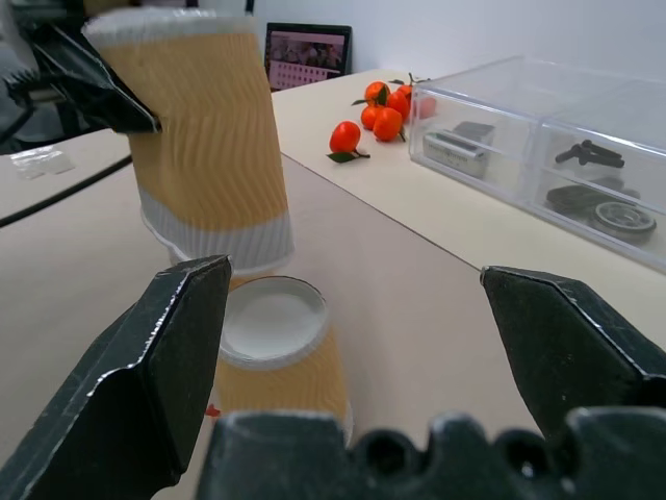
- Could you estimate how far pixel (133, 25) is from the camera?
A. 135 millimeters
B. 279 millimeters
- A.
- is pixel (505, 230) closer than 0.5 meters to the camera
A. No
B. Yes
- B.
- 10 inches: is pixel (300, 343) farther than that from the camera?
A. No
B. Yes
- A.
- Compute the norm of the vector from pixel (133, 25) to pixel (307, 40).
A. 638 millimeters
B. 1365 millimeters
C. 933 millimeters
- C.
